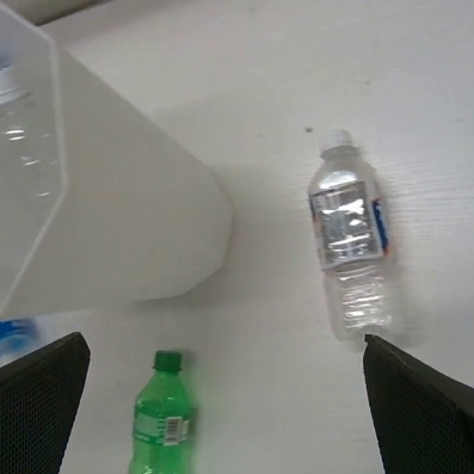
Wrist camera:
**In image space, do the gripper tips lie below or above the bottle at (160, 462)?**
above

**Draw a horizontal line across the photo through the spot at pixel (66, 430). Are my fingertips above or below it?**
above

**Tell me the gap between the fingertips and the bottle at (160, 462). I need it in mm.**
401 millimetres

